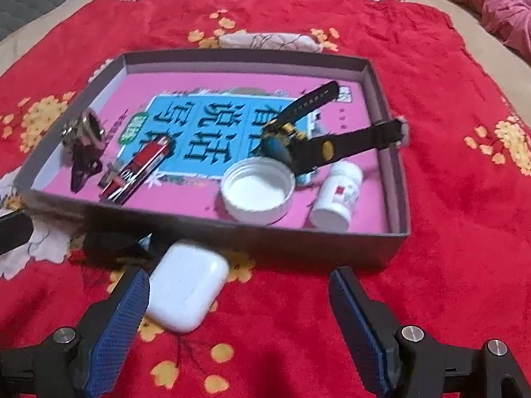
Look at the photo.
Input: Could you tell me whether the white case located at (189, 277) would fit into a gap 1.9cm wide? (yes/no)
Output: No
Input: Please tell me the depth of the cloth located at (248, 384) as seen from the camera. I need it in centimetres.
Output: 15cm or so.
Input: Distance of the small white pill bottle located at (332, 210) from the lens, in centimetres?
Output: Its depth is about 18cm.
